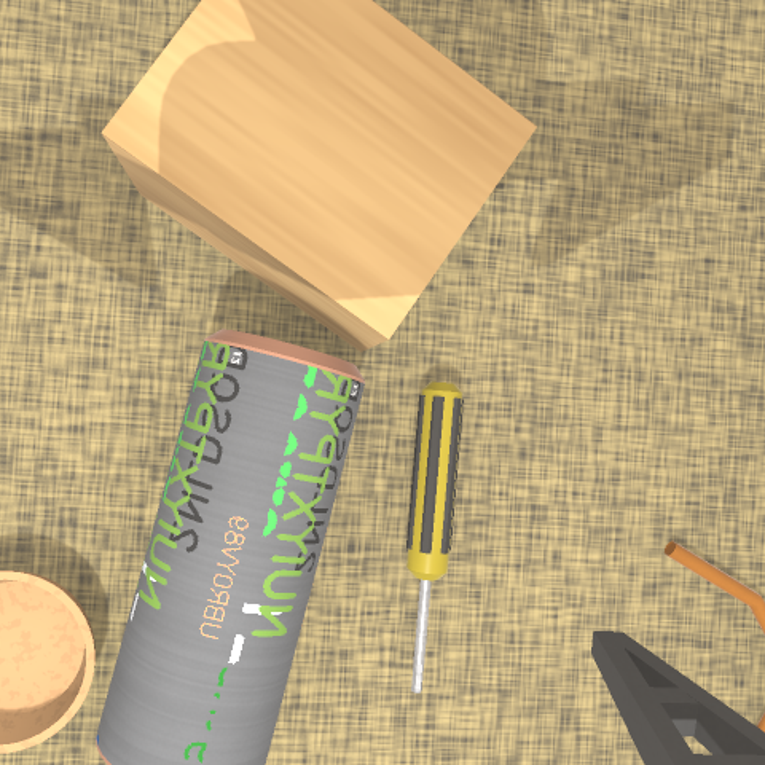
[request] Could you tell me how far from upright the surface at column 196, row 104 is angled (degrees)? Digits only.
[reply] 90
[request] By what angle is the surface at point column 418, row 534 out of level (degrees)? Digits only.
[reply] 51
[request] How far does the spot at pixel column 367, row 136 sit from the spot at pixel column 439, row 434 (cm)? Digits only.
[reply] 10.2
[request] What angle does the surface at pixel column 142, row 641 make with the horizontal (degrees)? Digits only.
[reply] 47
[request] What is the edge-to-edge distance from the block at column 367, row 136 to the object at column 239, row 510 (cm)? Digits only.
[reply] 0.8
